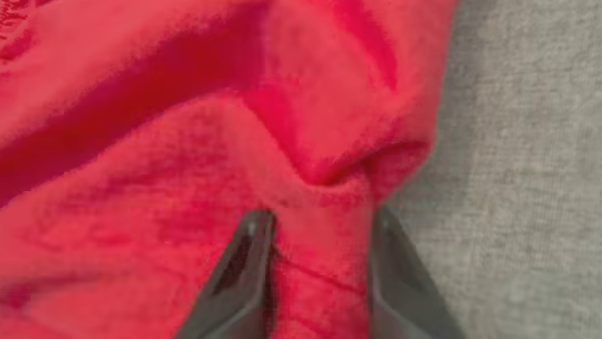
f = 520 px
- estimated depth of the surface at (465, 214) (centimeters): 9.9
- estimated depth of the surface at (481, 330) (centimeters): 8.7
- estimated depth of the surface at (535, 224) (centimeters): 9.1
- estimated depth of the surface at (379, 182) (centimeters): 10.0
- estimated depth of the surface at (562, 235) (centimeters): 8.7
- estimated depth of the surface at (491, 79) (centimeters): 10.7
